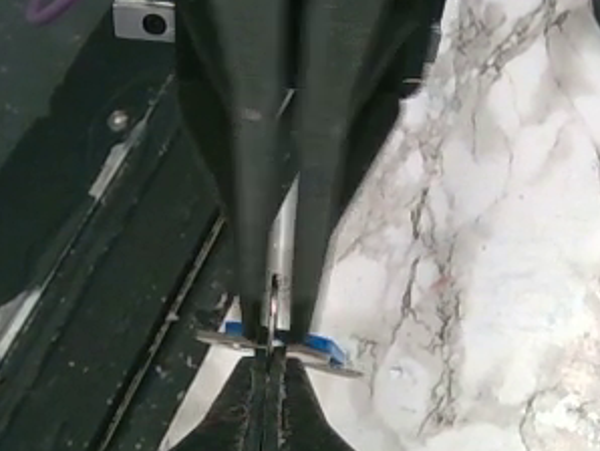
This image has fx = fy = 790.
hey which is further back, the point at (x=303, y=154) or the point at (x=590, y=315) The point at (x=590, y=315)
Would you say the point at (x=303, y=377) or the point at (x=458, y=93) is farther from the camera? The point at (x=458, y=93)
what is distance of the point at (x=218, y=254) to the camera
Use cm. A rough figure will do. About 41 cm
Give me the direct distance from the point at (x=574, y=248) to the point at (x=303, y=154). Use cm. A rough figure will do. About 28 cm
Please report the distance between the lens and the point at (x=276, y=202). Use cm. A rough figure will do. About 14 cm
